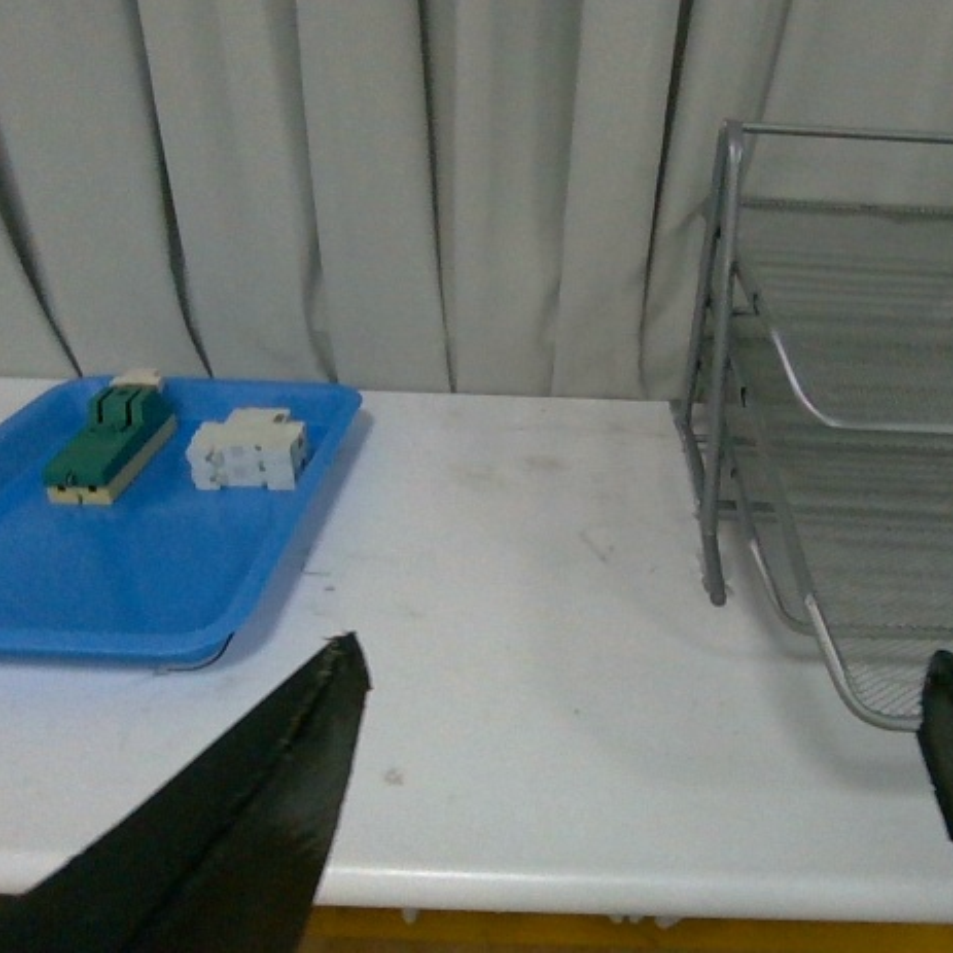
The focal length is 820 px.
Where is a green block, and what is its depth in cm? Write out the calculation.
Location: (110, 435)
Endpoints: (58, 503), (159, 387)
Apparent span = sqrt((159 - 58)^2 + (503 - 387)^2) = 154 px
Physical span ≈ 11.8 cm
Depth = focal length * physical span / apparent span = 820 * 11.8 / 154 = 62.8 cm
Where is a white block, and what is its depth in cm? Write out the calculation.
Location: (250, 453)
Endpoints: (188, 449), (307, 449)
Apparent span = 307 - 188 = 119 px
Physical span ≈ 8.4 cm
Depth = focal length * physical span / apparent span = 820 * 8.4 / 119 = 57.9 cm
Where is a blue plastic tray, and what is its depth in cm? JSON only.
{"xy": [21, 562], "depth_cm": 52.5}
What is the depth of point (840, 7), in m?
0.562
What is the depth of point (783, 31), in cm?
57.7
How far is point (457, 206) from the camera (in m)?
0.637
